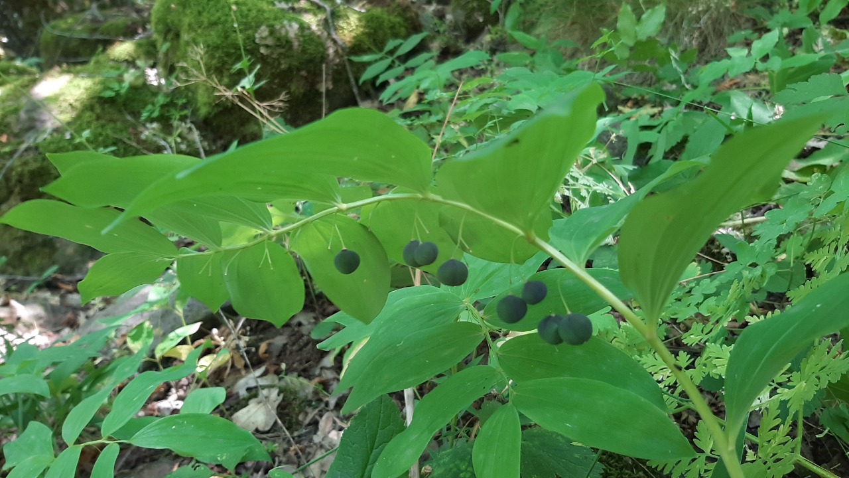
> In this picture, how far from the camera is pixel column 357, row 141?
18.3 centimetres.
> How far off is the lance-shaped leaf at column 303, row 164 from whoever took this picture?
18.4 centimetres.
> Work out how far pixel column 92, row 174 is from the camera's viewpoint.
19.5 centimetres.
